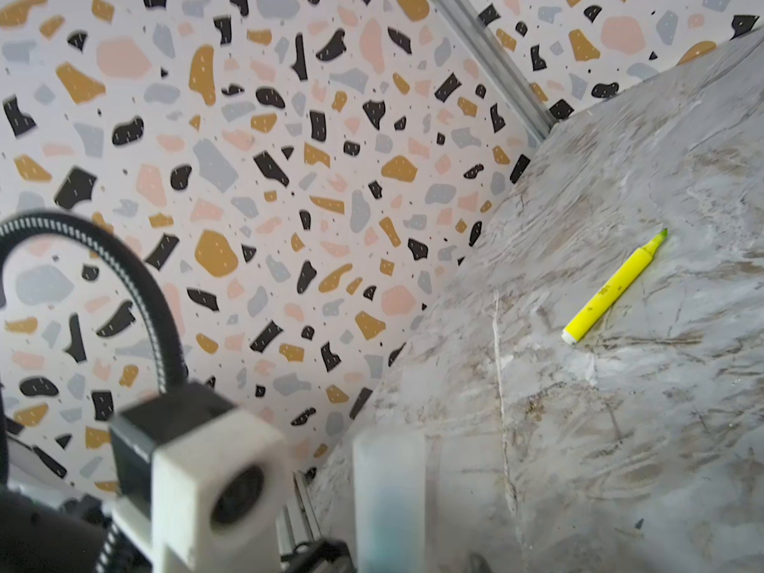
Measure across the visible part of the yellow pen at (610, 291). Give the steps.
Real size ≈ 12.5 cm
Endpoints: (565, 341), (666, 230)
Size in pixels = sqrt((666 - 565)^2 + (341 - 230)^2) = 150 px
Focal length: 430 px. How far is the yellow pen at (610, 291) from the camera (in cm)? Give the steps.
Depth = focal length * real size / size in pixels = 430 * 12.5 / 150 = 35.8 cm
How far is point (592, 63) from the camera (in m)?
0.66
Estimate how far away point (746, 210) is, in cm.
33.2
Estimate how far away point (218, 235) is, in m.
0.65
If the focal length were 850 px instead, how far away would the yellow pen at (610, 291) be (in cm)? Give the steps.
Depth = focal length * real size / size in pixels = 850 * 12.5 / 150 = 70.8 cm
